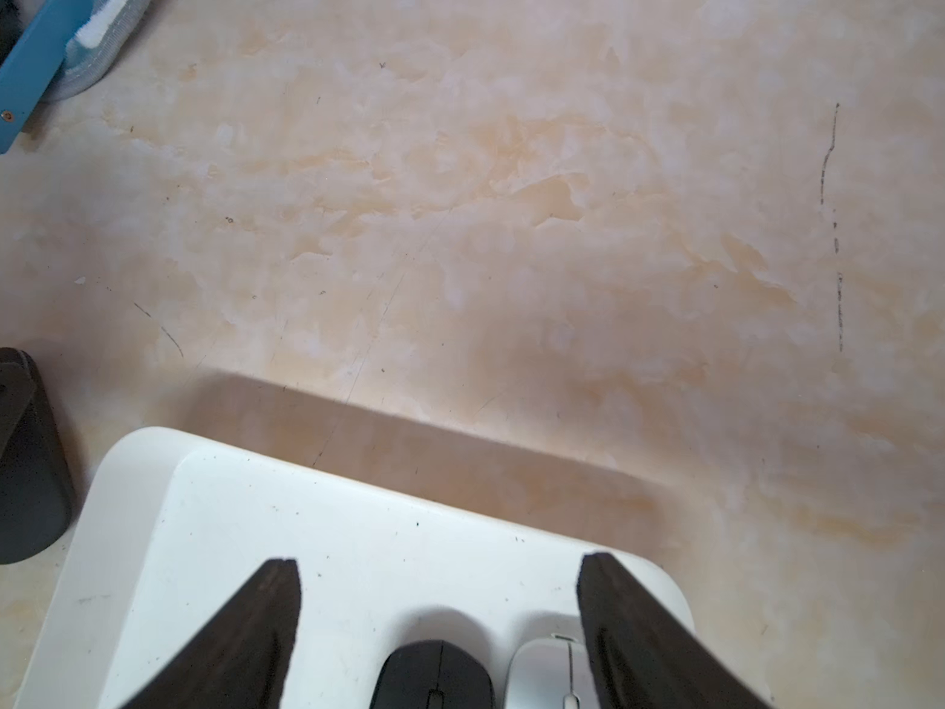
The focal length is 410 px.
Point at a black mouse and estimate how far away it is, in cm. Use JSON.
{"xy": [435, 689], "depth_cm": 17.7}
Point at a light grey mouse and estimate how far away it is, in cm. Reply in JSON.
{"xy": [552, 697], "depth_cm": 17.7}
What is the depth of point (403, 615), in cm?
20.5
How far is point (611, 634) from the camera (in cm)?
8.0
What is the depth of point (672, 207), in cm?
24.4
